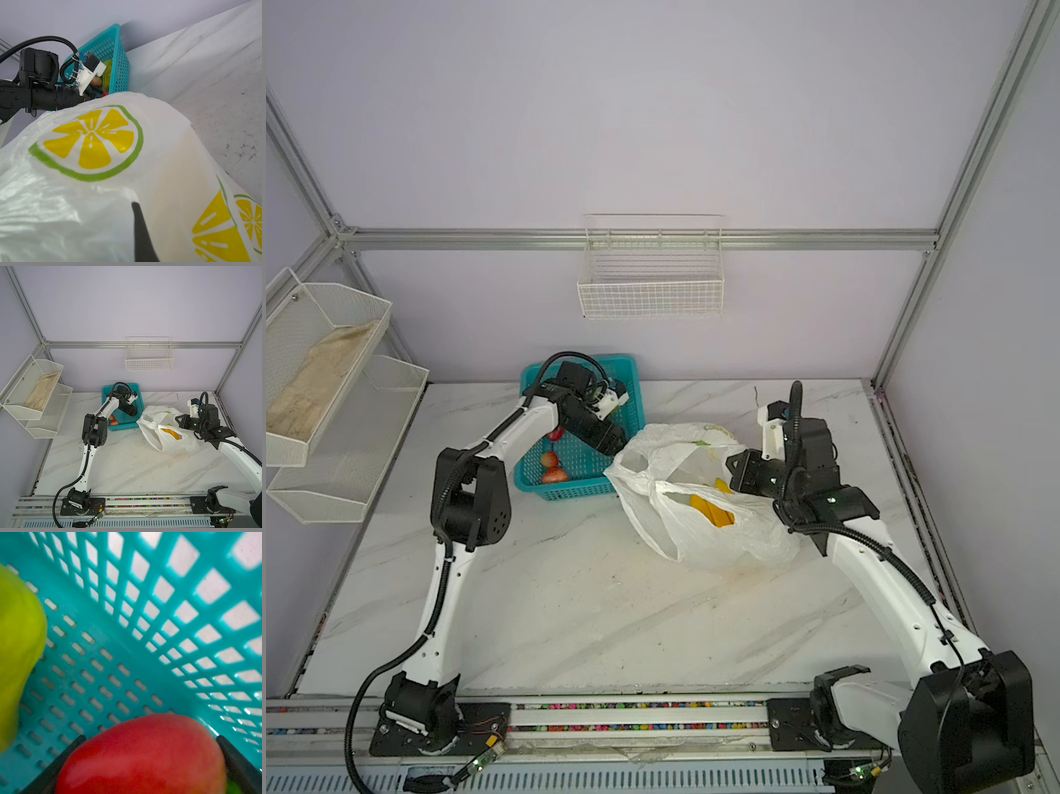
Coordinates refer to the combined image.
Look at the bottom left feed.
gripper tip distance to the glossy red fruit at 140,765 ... 0.038m
